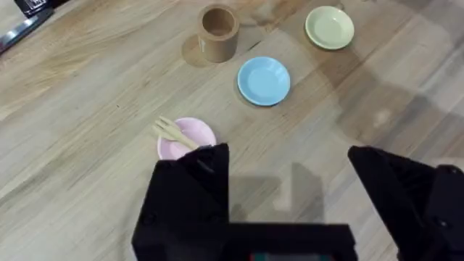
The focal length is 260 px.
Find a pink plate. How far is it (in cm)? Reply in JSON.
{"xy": [201, 132], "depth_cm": 36.8}
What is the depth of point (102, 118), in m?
0.371
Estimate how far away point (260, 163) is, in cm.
37.1
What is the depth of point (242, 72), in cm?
39.5
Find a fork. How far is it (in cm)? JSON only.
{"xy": [172, 130], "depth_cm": 35.4}
